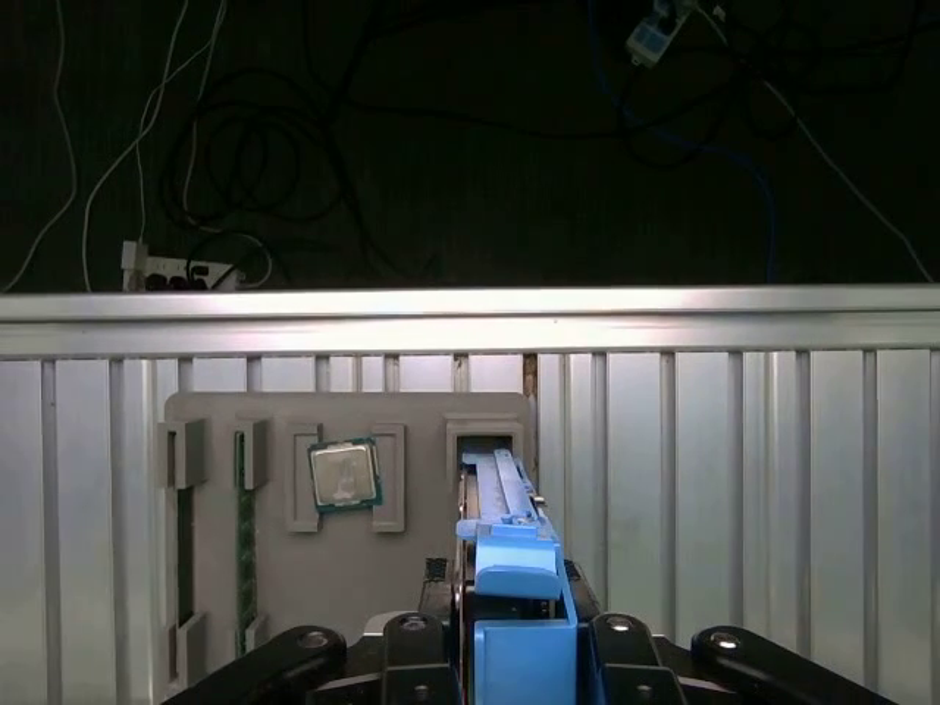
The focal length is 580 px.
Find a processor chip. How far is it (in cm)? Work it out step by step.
Pixel: (344, 469)
Opposite edges: (341, 442), (349, 508)
Apparent size = √((349 - 341)² + (508 - 442)²) = 66 px
Real size ≈ 3.6 cm
Depth = focal length × real size / apparent size = 580 × 3.6 / 66 = 31.6 cm
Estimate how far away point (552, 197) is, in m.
1.179
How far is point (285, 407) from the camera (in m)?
0.326
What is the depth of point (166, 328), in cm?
33.5
